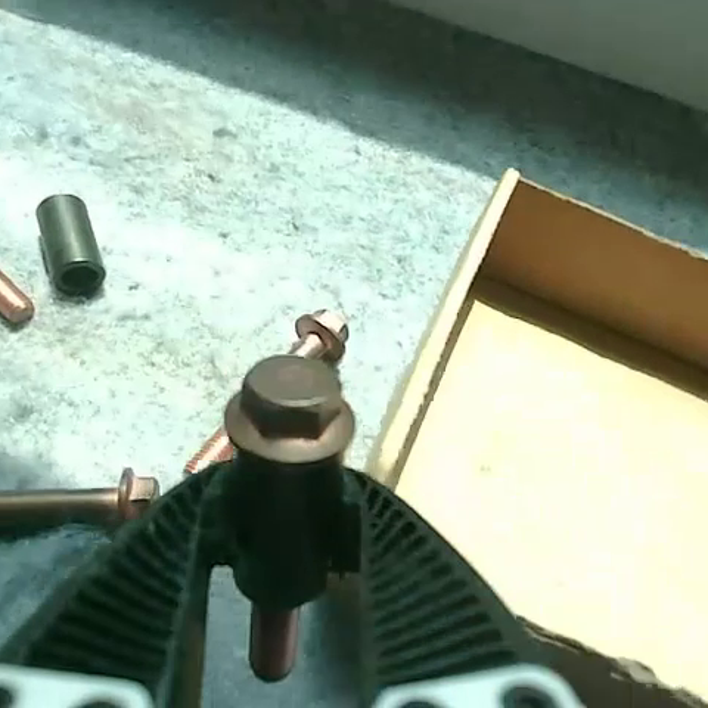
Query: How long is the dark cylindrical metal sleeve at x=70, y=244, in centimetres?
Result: Roughly 3.8 centimetres at its longest.
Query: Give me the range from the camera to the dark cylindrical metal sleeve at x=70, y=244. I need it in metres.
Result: Roughly 0.232 metres from the viewpoint.
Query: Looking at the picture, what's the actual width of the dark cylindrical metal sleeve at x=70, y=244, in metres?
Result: 0.018 metres wide.
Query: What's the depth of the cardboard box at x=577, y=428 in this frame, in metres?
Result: 0.245 metres, roughly.
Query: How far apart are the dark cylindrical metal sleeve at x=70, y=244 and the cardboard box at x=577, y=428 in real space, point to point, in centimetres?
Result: They're about 19.3 centimetres apart.
